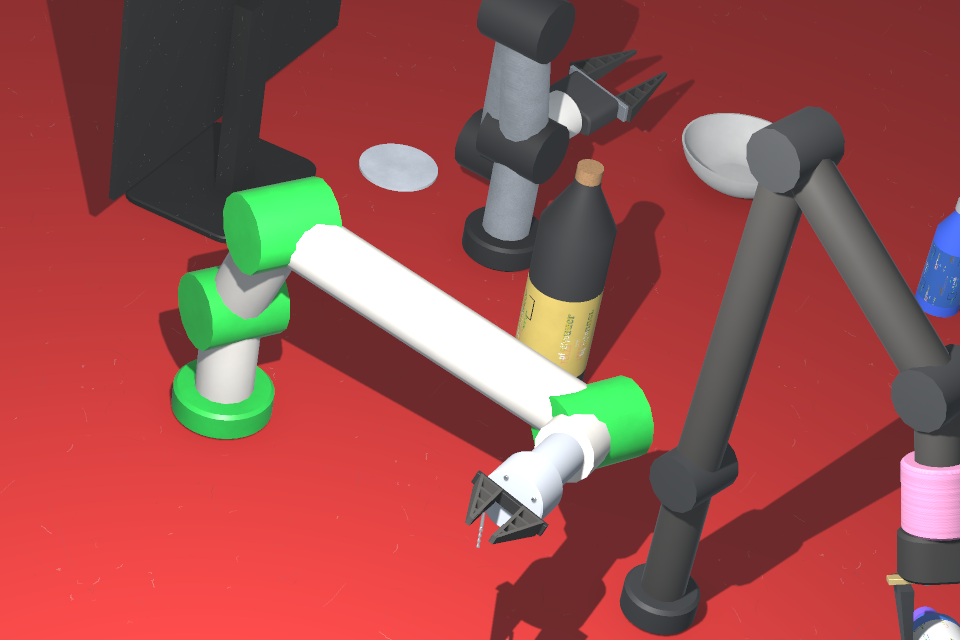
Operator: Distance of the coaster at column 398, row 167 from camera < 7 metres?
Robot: Yep
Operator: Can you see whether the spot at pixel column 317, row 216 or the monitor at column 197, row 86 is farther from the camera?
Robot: The monitor at column 197, row 86 is more distant.
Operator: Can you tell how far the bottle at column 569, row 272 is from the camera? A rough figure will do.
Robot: Around 2.8 metres.
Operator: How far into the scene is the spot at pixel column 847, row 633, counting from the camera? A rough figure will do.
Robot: 2.7 metres or so.
